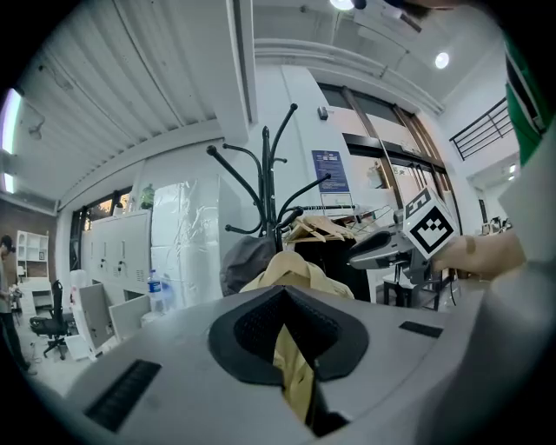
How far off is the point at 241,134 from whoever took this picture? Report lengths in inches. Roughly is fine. 43 in
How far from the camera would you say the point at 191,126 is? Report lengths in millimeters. 1050 mm
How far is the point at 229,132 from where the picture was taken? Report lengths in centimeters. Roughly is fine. 104 cm
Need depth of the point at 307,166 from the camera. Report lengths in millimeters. 1134 mm
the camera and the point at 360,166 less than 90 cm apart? no
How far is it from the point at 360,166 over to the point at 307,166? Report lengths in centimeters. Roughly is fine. 105 cm
